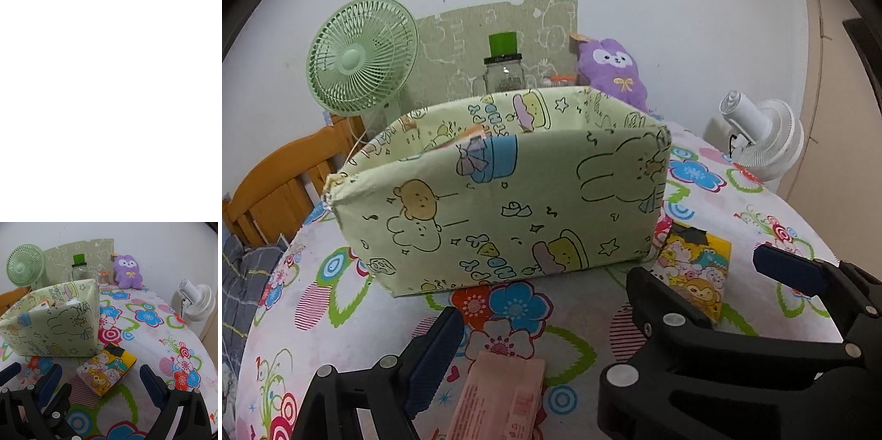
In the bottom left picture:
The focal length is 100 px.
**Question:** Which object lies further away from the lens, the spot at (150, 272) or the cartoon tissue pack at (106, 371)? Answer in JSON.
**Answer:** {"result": "spot at (150, 272)"}

